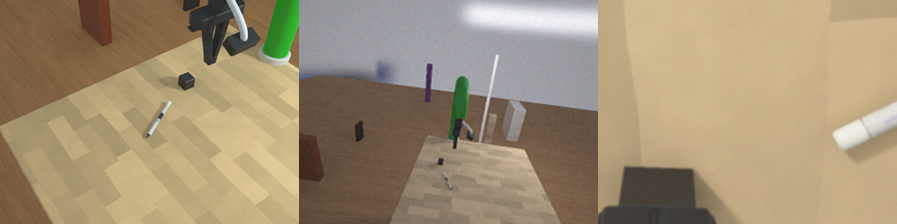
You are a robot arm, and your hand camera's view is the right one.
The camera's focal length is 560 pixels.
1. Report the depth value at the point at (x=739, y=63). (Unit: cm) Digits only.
23.9
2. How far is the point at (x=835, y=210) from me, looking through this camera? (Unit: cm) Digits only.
27.6
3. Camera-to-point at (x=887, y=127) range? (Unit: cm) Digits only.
25.0
